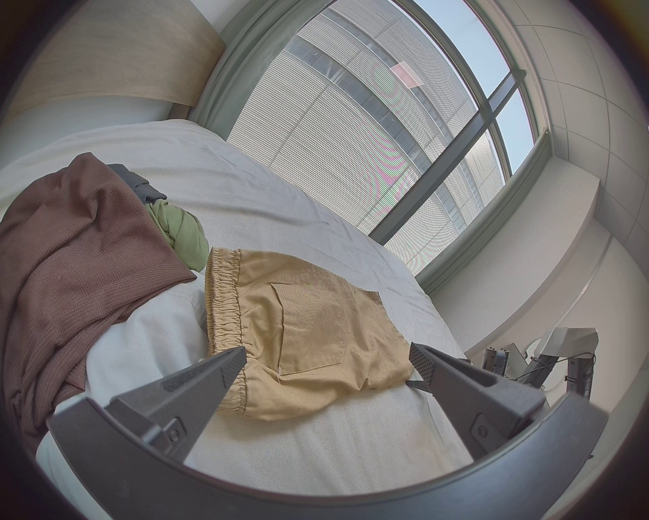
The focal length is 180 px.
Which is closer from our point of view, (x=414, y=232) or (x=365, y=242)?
(x=365, y=242)

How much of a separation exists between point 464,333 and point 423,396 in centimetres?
172.7

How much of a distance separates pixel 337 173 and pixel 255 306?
1.171 metres

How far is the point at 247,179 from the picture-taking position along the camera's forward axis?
56.5cm

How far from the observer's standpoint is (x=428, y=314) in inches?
33.46

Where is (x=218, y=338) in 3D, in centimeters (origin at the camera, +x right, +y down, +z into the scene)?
(-9.0, 6.6, 12.7)

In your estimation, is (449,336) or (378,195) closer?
(449,336)

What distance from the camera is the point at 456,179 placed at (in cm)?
122.5

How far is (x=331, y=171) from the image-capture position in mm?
1117

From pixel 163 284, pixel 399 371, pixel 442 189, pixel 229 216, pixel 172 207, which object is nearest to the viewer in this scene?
pixel 163 284

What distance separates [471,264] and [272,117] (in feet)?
7.530

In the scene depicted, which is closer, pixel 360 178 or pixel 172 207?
pixel 172 207

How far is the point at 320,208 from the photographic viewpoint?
0.978 m

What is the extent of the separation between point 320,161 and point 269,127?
0.388m

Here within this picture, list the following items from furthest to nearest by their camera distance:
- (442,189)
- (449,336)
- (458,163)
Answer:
1. (442,189)
2. (458,163)
3. (449,336)

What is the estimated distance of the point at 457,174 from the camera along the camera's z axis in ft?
3.927

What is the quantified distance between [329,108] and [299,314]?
1.207 metres

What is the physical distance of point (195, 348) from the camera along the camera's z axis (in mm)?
130

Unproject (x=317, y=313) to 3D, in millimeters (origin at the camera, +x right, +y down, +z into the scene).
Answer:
(-10, 75, 245)

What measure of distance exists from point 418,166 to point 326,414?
1600 mm

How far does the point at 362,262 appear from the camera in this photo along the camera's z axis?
2.345ft

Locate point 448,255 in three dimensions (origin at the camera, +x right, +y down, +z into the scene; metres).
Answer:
(1.253, -0.056, 1.540)

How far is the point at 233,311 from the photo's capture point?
0.154 metres
